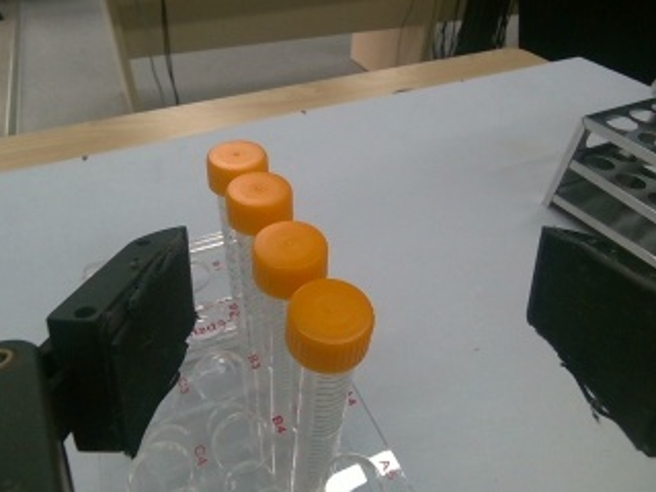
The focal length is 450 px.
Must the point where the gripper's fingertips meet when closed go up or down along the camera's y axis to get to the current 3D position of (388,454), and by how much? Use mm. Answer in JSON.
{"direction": "down", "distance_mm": 90}

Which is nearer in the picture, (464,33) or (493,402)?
(493,402)

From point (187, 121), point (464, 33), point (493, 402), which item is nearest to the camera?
point (493, 402)

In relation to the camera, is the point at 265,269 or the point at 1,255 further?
the point at 1,255

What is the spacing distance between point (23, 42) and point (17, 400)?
3045 millimetres

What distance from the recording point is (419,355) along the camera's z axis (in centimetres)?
23.8

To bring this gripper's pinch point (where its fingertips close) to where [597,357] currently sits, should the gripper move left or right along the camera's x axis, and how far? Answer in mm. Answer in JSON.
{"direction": "right", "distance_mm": 43}

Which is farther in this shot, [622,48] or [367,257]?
[622,48]

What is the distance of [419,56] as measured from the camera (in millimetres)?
1793

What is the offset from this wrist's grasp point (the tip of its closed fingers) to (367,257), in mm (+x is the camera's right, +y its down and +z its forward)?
(19, 5, 179)

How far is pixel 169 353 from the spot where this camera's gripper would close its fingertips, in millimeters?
50

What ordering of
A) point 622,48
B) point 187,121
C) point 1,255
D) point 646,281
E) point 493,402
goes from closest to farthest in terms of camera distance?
point 646,281 < point 493,402 < point 1,255 < point 187,121 < point 622,48

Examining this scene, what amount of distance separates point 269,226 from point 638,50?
1.307m

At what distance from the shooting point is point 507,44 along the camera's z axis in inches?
58.10

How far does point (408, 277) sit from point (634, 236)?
0.147 meters

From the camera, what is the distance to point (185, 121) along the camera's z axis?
1.471 ft

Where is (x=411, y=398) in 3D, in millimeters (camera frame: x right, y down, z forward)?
(41, 75, 219)

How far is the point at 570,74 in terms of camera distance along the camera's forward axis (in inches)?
21.07

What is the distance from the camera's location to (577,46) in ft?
4.034

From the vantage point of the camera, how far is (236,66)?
2.207 metres

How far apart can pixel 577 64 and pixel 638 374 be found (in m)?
0.604

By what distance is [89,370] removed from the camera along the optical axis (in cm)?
6.5

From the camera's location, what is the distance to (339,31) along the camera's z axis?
1618 millimetres

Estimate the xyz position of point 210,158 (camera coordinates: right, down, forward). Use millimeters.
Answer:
(-40, -29, 148)

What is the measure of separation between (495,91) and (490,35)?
43.91 inches

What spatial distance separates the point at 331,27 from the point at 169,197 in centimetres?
148.3

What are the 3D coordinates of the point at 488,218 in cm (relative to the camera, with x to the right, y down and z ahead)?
(11.7, -2.0, 32.7)
